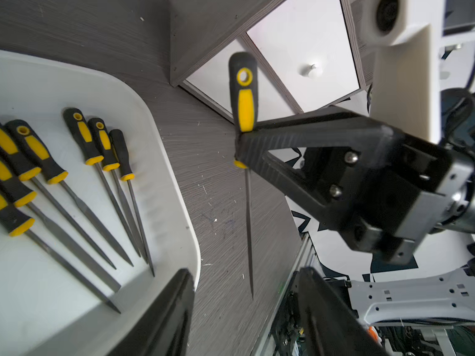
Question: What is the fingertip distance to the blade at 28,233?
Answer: 19.8cm.

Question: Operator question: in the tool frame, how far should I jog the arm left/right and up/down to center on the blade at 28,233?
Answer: 18.1cm to the left / 4.2cm down.

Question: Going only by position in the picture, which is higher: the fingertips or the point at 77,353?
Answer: The fingertips.

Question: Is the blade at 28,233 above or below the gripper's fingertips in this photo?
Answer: Above.

